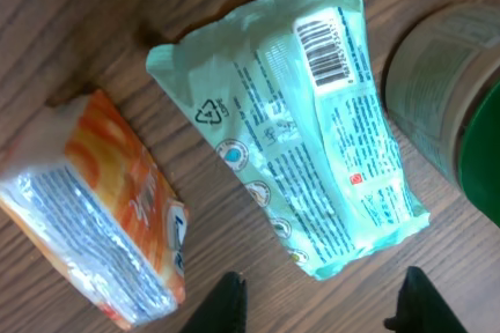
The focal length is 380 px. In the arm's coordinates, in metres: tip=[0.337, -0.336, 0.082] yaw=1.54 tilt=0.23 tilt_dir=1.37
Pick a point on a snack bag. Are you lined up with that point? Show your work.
Snack bag: at (265, 75)
Going straight down, the gripper lands at: (268, 173)
Error right in the image ~ 0.001 m
Error up in the image ~ 0.038 m
Image right, in the arm's axes = (cos(yaw), sin(yaw)) = (cos(1.54), sin(1.54)) = (0.031, 1.000)
Image up, in the arm's axes = (-sin(yaw), cos(yaw)) = (-1.000, 0.031)
Move = error right * image right + error up * image up = 0.001 * (0.031, 1.000) + 0.038 * (-1.000, 0.031) = (-0.038, 0.002) m
Goal = tip + move = (0.337, -0.336) + (-0.038, 0.002) = (0.299, -0.334) m
Length of the move = sqrt((-0.038)**2 + 0.002**2) = 0.038 m
Lined up (within 0.02 m)? 0.038 >= 0.02, so no
